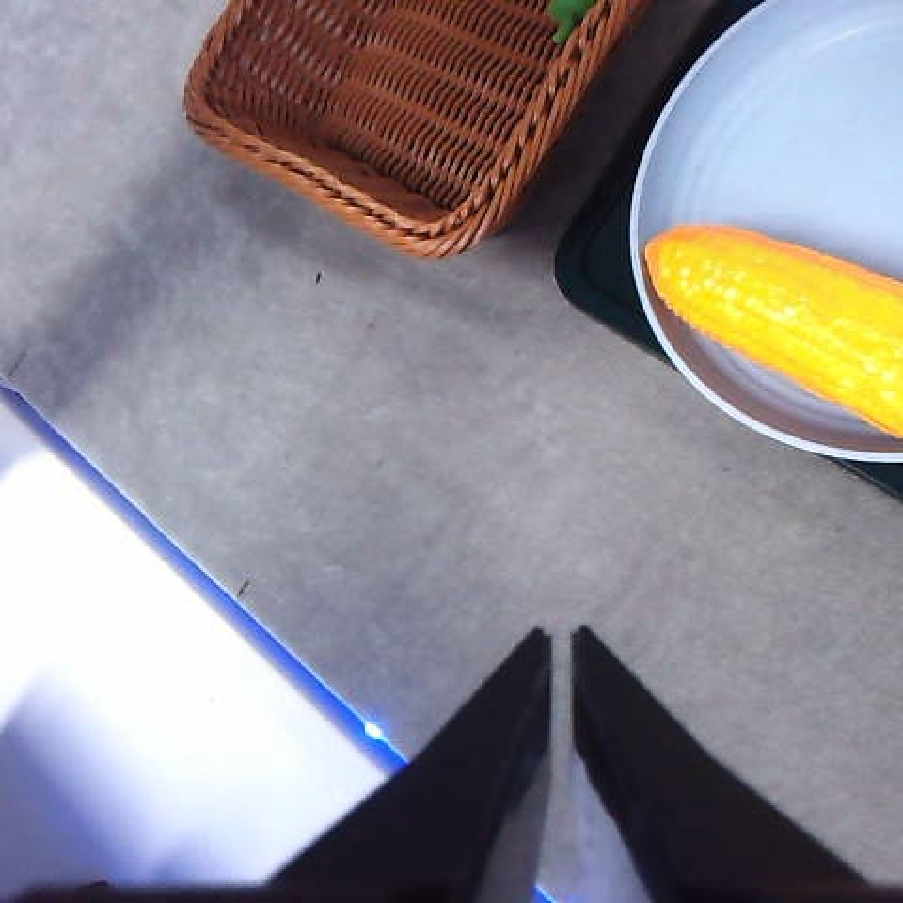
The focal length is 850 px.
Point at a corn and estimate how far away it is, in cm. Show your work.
Position in the image: (866, 339)
Edges: (794, 379), (851, 264)
Apparent size = √((851 - 794)² + (379 - 264)²) = 128 px
Actual size ≈ 4.5 cm
Depth = focal length · actual size / apparent size = 850 · 4.5 / 128 = 29.9 cm
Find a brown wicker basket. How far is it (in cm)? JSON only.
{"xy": [414, 113], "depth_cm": 42.1}
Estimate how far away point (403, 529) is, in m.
0.39
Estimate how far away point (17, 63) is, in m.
0.57
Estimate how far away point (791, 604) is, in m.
0.32
